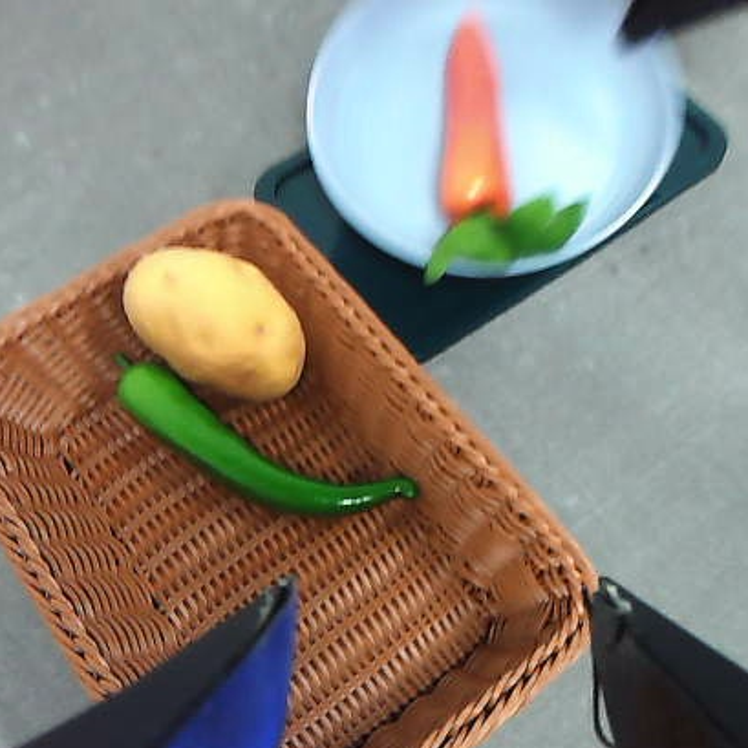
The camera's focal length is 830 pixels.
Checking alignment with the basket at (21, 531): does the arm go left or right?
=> Left
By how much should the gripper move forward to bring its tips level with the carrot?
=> Around 43.9 cm
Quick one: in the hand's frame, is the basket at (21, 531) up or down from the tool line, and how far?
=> Down: 9.3 cm
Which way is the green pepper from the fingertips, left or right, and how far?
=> Left: 10.0 cm
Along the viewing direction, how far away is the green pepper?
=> Around 40.1 cm
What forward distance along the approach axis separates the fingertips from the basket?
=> Around 22.0 cm
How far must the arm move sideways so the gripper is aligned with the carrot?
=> Right: 1.5 cm
